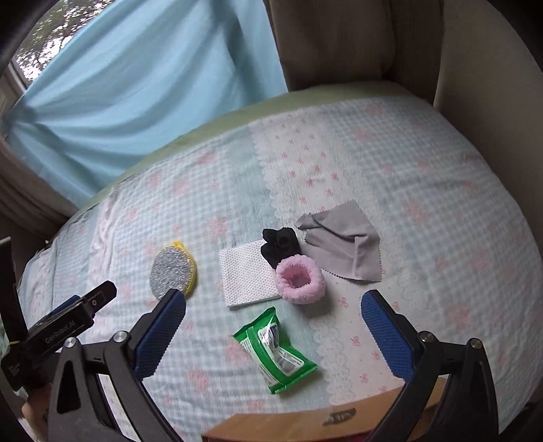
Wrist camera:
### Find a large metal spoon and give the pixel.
This photo doesn't show any large metal spoon.

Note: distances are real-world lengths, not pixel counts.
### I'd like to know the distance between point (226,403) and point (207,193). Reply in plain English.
Point (207,193) lies at a distance from point (226,403) of about 386 millimeters.

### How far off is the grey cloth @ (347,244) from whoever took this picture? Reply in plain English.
The picture puts the grey cloth @ (347,244) at a depth of 298 millimeters.

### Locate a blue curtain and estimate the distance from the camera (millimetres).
(136,85), 487 millimeters

